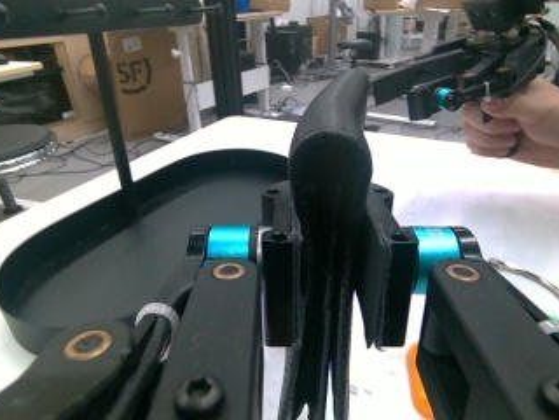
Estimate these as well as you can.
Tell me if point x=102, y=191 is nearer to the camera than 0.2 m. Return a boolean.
False

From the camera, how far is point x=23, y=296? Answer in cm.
28.5

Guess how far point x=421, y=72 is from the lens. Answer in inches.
13.2

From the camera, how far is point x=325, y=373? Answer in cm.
9.7

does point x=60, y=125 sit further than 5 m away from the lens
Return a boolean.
False

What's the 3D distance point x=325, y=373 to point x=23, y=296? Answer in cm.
27.6

